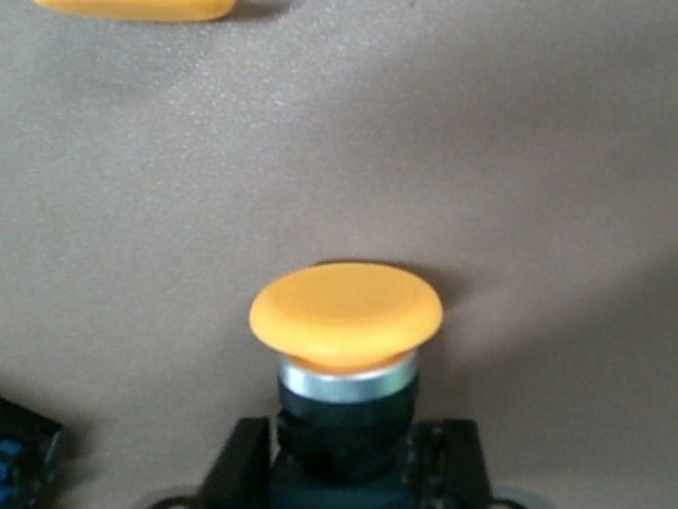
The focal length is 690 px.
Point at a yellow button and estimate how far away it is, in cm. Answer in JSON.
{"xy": [339, 317], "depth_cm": 13.6}
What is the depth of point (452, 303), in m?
0.159
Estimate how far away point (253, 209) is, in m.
0.160
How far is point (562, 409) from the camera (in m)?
0.161
